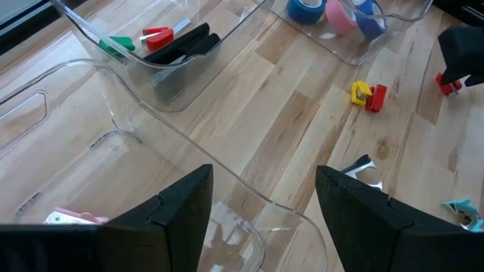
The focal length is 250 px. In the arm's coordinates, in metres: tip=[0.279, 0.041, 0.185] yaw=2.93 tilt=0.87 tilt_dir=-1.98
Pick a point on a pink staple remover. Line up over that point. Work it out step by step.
Pink staple remover: pixel (61, 216)
Spot straight below the gripper: (214, 235)
Gap right in the image ≈ -0.151 m
Gap up in the image ≈ 0.012 m
Image right, in the arm's axes = (cos(yaw), sin(yaw)) = (cos(2.93), sin(2.93)) = (-0.978, 0.210)
Image up, in the arm's axes = (-sin(yaw), cos(yaw)) = (-0.210, -0.978)
Move = gap right × image right + gap up × image up = -0.151 × (-0.978, 0.210) + 0.012 × (-0.210, -0.978) = (0.145, -0.043) m
Target = tip + move = (0.279, 0.041) + (0.145, -0.043) = (0.424, -0.002) m
Distance to move = √(0.145² + (-0.043)²) = 0.151 m
Lined up to begin with (within 0.02 m)? 0.151 ≥ 0.02, so no
